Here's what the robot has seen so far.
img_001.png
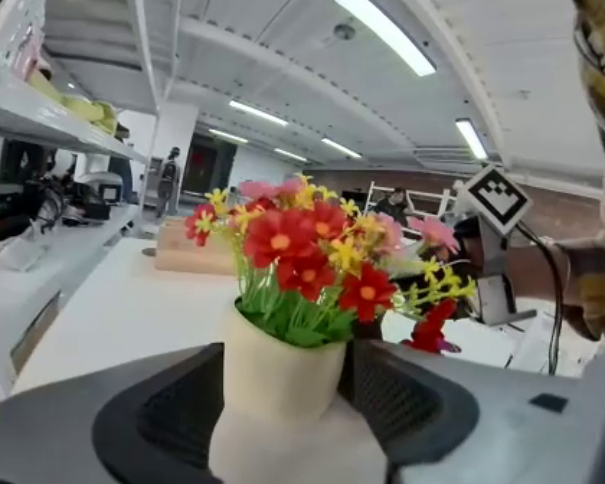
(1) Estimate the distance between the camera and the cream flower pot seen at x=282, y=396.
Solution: about 0.14 m
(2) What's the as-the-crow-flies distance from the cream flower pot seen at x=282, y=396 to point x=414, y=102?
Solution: about 3.83 m
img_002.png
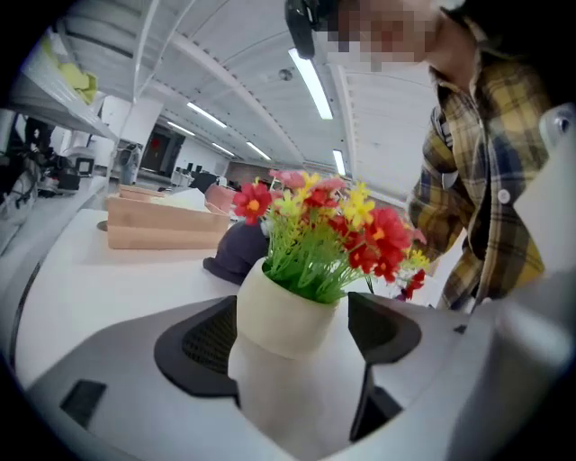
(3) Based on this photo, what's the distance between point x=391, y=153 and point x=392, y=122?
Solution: about 0.91 m
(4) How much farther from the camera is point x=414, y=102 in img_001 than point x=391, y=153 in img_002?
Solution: 0.46 m
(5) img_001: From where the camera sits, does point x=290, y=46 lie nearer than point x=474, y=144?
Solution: yes
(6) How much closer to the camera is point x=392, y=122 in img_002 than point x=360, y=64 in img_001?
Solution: 0.76 m
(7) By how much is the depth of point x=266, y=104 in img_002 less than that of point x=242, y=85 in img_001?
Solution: 1.12 m
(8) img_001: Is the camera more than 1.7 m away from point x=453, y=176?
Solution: yes
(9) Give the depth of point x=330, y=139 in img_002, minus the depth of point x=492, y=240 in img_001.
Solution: 2.69 m
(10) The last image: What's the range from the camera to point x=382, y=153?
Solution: about 2.47 m
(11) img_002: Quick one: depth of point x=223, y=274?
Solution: about 0.20 m
